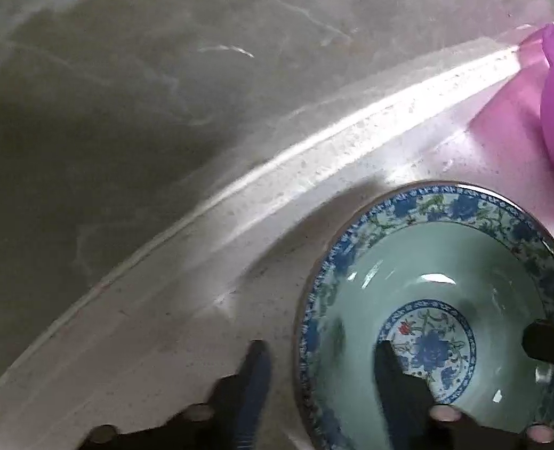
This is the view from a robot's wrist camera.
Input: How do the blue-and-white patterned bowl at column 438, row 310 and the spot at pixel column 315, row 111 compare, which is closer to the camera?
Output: The spot at pixel column 315, row 111
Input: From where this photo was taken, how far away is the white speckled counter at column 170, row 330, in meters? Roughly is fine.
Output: About 0.17 m
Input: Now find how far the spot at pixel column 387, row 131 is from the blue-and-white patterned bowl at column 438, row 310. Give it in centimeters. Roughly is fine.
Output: About 11 cm
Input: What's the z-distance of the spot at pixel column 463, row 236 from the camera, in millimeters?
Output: About 164 mm
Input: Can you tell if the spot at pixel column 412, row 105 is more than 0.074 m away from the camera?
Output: Yes
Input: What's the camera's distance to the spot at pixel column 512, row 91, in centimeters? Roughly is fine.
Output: About 27 cm
